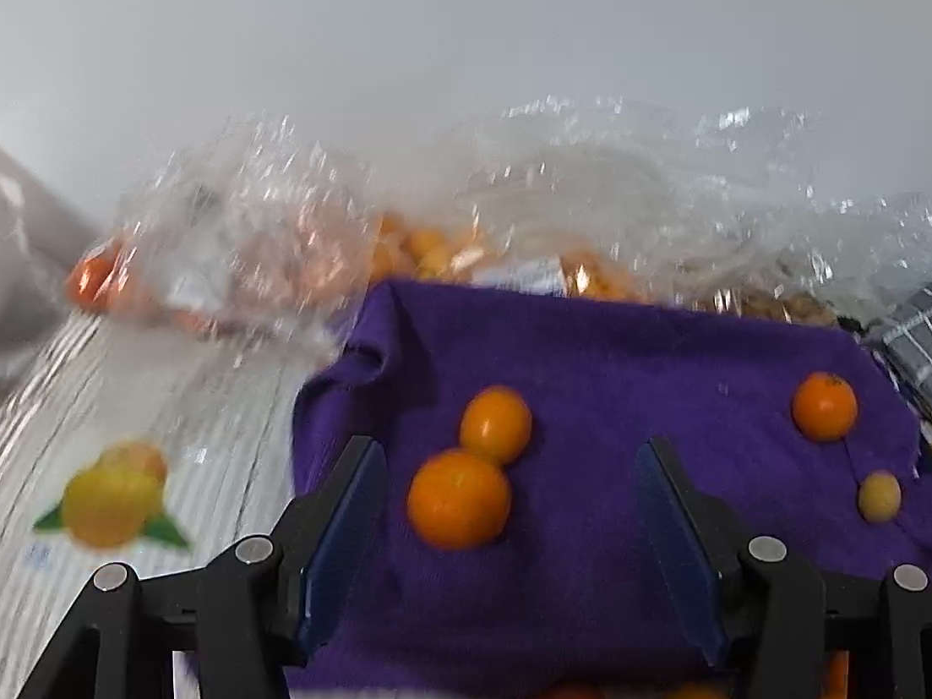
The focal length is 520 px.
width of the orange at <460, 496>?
3.9cm
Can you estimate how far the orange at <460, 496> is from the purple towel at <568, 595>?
5.8cm
